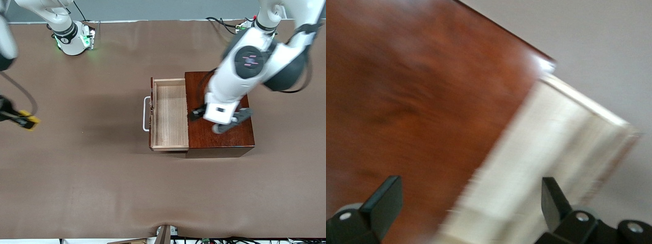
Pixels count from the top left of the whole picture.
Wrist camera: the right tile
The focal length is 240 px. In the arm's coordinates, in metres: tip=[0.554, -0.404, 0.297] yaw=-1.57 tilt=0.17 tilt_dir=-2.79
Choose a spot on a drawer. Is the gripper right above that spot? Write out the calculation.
Drawer: pixel (558, 133)
Where the gripper would land: (471, 136)
Gap right in the image ≈ 0.177 m
Gap up in the image ≈ -0.093 m
Image right, in the arm's axes = (cos(yaw), sin(yaw)) = (cos(-1.57), sin(-1.57)) = (0.001, -1.000)
Image up, in the arm's axes = (-sin(yaw), cos(yaw)) = (1.000, 0.001)
Move = gap right × image right + gap up × image up = 0.177 × (0.001, -1.000) + (-0.093) × (1.000, 0.001) = (-0.093, -0.177) m
New position = tip + move = (0.554, -0.404) + (-0.093, -0.177) = (0.461, -0.581) m
Length of the move = √((-0.093)² + (-0.177)²) = 0.200 m
Lined up (within 0.02 m)? 0.200 ≥ 0.02, so no
